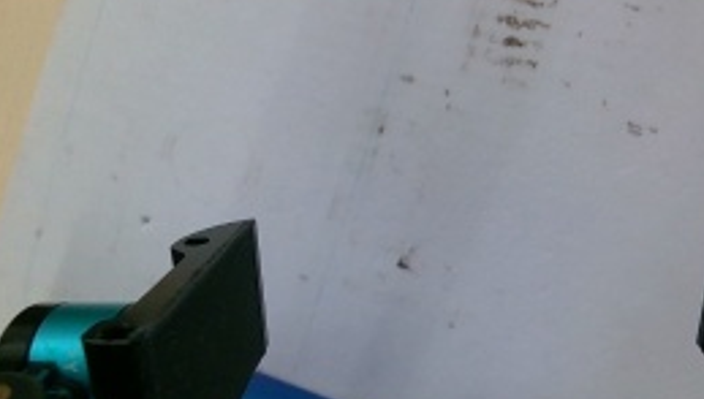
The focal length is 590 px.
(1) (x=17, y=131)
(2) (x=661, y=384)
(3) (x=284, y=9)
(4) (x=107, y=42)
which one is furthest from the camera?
(1) (x=17, y=131)

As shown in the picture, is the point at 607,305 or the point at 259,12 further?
the point at 259,12

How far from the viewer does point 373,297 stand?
12.96 inches

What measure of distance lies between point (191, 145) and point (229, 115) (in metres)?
0.03

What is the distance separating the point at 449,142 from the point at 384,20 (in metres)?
0.08

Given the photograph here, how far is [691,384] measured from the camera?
28.5 centimetres

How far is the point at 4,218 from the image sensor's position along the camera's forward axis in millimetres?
388

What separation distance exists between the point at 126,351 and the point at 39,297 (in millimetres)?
351

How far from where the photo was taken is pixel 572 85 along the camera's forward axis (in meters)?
0.31

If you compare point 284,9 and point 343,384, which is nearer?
point 343,384

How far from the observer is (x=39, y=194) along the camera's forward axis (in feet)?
1.26

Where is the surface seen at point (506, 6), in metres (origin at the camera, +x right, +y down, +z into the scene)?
(0.085, -0.105, 0.322)

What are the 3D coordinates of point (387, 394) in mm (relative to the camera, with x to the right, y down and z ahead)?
(20, 109, 324)

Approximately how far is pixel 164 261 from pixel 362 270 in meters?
0.12

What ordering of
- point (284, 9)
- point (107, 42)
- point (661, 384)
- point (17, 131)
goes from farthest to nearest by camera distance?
point (17, 131) > point (107, 42) > point (284, 9) > point (661, 384)

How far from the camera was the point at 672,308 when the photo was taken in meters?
0.29

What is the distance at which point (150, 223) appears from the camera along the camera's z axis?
1.196 ft

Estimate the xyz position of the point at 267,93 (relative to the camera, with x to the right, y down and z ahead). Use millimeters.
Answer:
(-46, -60, 352)

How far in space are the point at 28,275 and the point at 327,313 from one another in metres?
0.19

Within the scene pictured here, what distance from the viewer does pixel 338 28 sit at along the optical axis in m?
0.34

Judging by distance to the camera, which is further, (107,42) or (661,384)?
(107,42)

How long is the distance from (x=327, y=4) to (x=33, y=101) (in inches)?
7.43

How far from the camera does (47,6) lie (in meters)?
0.40
